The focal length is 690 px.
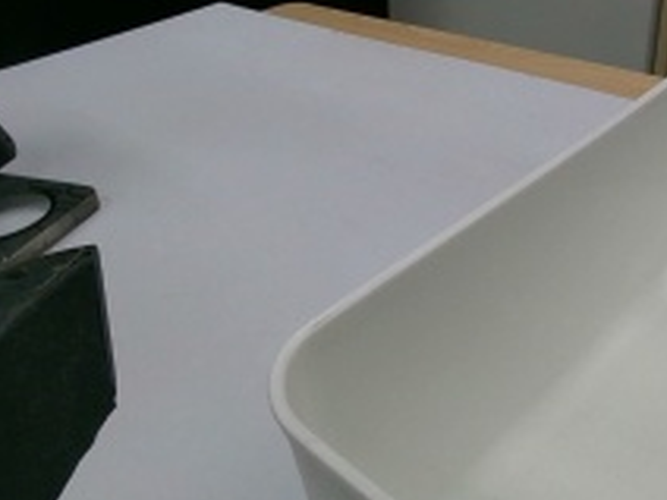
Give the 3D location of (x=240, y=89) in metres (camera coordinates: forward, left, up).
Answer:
(0.530, 0.071, 0.124)

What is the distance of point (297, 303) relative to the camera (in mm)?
304

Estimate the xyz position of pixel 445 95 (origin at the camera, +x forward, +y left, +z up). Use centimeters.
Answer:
(47.4, -7.9, 10.9)

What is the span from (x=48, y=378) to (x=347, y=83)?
46.5 cm

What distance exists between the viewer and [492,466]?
0.711 feet

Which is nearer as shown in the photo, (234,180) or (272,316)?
(272,316)

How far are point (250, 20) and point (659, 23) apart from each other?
1.114 m

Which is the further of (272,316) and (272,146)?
(272,146)

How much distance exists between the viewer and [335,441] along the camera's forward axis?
0.529 feet

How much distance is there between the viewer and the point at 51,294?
78 mm

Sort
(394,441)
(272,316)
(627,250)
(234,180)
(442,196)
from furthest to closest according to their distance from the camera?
(234,180), (442,196), (272,316), (627,250), (394,441)

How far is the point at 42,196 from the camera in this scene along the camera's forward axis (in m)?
0.404

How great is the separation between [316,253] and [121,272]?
9.6 centimetres

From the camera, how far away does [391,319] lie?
0.528 ft

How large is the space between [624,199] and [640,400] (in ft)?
0.230

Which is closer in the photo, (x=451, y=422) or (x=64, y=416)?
(x=64, y=416)

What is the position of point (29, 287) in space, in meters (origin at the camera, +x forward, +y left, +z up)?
(0.078, 0.033, -0.004)

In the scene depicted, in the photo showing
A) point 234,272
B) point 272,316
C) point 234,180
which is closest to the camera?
point 272,316

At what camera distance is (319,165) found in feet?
1.343

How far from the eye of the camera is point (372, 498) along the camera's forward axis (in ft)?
0.376

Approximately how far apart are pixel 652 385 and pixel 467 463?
0.078 m

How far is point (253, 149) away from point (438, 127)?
0.120 metres

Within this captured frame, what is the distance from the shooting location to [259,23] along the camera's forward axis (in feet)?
2.235
